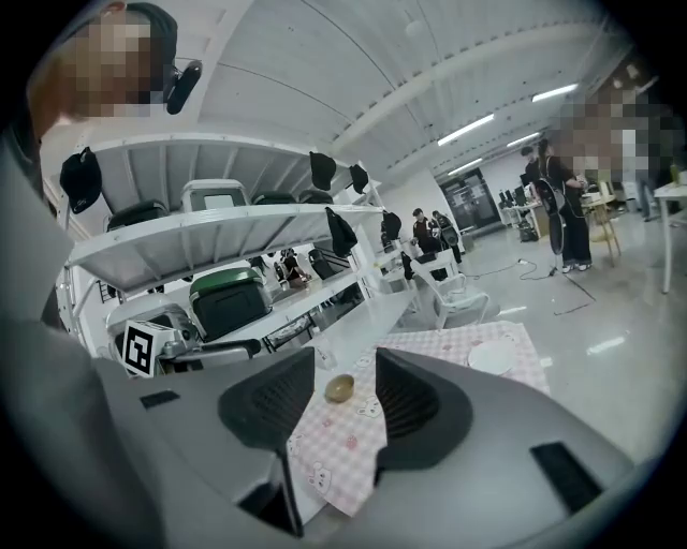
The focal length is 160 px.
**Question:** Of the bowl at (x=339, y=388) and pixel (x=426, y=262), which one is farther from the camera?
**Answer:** pixel (x=426, y=262)

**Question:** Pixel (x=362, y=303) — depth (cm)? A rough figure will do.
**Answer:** 176 cm

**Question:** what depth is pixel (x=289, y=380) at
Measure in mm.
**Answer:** 81 mm

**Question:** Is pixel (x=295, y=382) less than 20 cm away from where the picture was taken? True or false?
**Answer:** true

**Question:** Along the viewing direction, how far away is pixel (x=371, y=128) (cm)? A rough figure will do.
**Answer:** 184 cm

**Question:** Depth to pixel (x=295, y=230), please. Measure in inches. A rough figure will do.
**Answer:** 42 in

